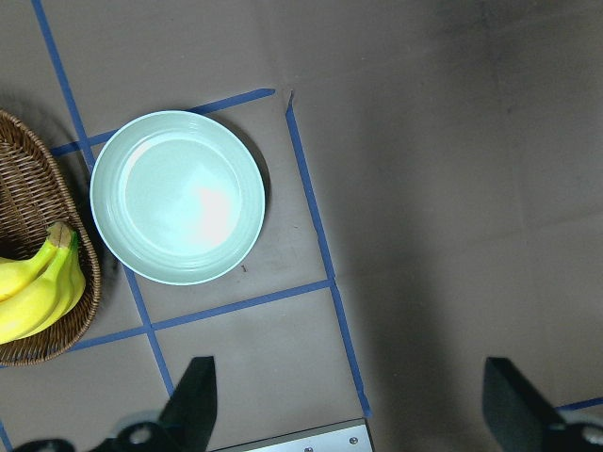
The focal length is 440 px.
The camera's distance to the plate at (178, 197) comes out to 510 millimetres.
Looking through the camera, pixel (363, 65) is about 489 millimetres away.
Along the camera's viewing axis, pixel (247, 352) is 547 millimetres out.
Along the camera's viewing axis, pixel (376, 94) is 494 millimetres out.
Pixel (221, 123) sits 498 millimetres from the camera.
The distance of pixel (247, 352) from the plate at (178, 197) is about 210 millimetres.
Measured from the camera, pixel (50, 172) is 499 millimetres away.
